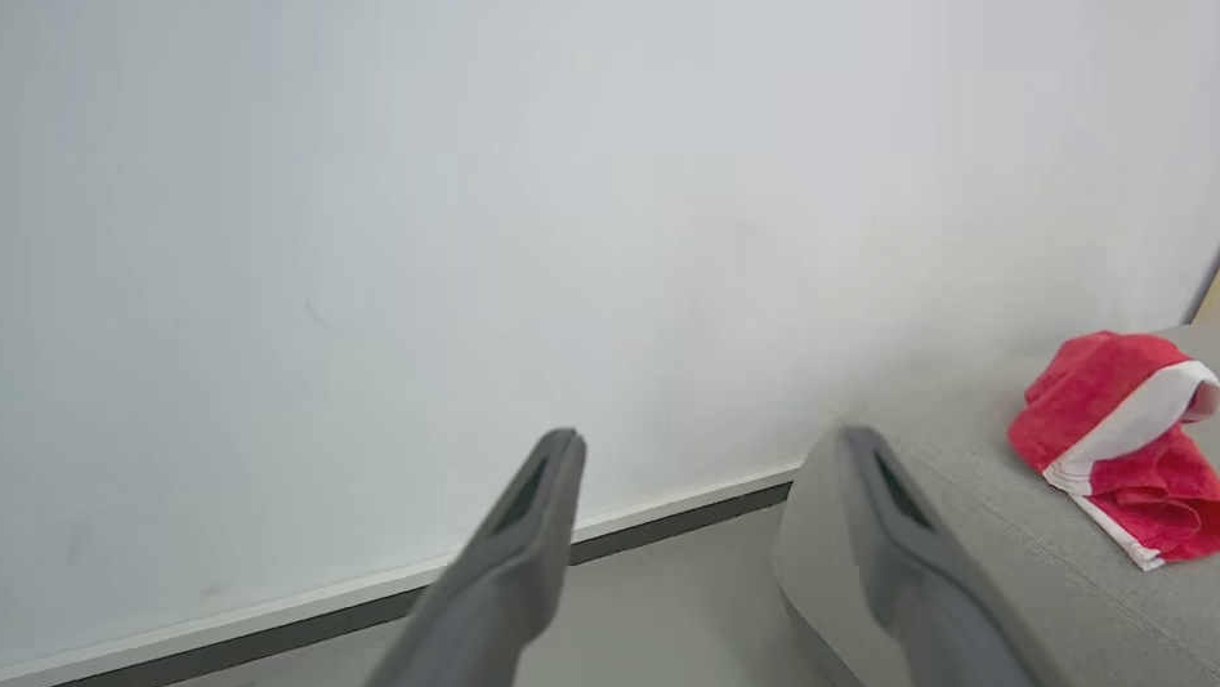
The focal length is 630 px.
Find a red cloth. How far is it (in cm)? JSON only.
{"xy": [1115, 397], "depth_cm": 45.8}
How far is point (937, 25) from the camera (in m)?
0.712
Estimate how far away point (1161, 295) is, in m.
1.380
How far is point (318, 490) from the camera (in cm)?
59.6
